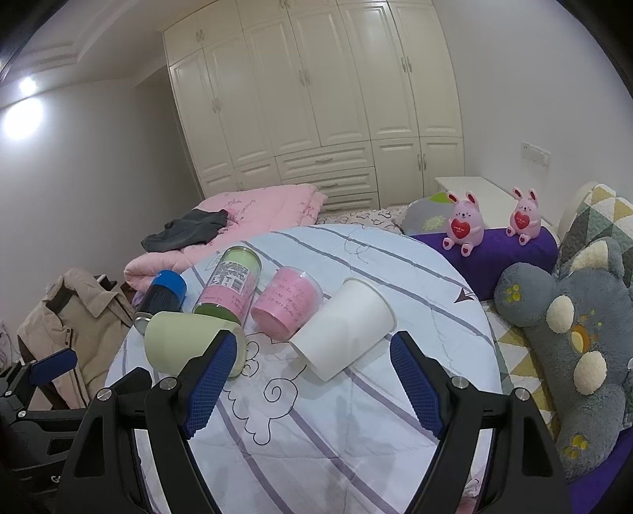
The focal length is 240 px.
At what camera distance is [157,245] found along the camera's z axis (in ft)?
3.361

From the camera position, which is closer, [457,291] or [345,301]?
[345,301]

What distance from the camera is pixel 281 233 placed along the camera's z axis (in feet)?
1.687

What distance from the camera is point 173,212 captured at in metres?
2.871

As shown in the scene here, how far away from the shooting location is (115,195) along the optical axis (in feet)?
6.148

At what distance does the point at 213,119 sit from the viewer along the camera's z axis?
5.497 ft

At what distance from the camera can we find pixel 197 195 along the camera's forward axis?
11.156 ft

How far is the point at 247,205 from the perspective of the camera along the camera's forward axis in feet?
4.254

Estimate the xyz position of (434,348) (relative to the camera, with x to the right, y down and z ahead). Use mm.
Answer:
(123, 77, 215)

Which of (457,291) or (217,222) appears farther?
(217,222)

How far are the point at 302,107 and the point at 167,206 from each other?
86.97 inches

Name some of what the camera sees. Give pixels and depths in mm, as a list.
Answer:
- white paper cup [344,334]: 205 mm
- wardrobe [317,102]: 1534 mm
- green cup [182,346]: 213 mm

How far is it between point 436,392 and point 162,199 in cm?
338.6

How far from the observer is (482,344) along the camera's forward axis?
20.2 centimetres

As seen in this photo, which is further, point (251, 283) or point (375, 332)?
point (251, 283)

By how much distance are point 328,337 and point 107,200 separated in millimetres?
2756

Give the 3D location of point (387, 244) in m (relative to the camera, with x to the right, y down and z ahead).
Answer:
(0.126, -0.045, 0.393)

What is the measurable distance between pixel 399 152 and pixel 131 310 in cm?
198.4
